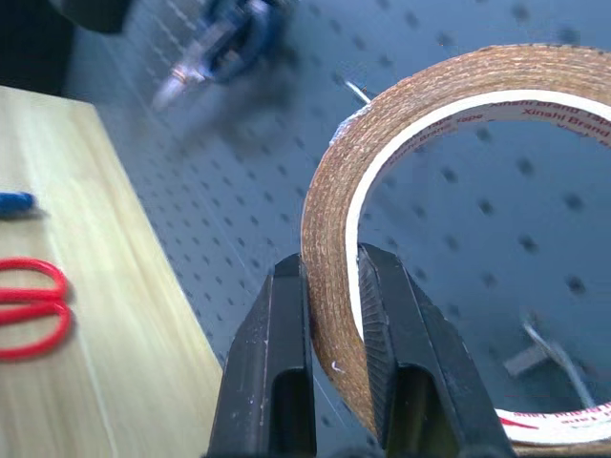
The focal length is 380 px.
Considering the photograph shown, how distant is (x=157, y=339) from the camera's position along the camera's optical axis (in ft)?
1.07

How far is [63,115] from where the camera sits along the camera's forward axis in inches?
19.26

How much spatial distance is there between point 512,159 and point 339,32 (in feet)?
0.39

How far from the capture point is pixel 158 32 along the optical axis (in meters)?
0.36

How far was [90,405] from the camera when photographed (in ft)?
0.87

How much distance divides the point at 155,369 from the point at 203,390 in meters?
0.04

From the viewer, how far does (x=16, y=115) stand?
0.45 m

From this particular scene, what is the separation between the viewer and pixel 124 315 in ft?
1.08

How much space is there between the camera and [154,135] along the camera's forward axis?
15.70 inches

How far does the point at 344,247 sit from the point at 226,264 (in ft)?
0.78

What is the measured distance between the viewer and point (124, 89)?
446 mm

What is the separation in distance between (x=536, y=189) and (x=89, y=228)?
0.38 meters

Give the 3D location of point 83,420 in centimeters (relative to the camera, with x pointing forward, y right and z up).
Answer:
(25.7, -15.0, -13.3)

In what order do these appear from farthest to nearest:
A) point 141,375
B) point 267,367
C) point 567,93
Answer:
point 141,375
point 567,93
point 267,367

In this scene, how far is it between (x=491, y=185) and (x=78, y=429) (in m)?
0.30

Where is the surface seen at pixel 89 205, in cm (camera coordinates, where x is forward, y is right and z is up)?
(39.8, -22.5, 2.5)

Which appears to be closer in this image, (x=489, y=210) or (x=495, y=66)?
(x=495, y=66)

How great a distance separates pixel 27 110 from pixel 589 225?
57.6cm

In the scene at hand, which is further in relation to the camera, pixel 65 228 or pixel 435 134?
pixel 65 228

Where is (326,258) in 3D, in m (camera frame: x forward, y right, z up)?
(0.096, 0.007, -0.008)

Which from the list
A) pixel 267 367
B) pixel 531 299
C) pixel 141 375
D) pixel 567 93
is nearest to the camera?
pixel 267 367

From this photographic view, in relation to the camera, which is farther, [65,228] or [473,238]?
[65,228]

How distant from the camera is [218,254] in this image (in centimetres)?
32.8
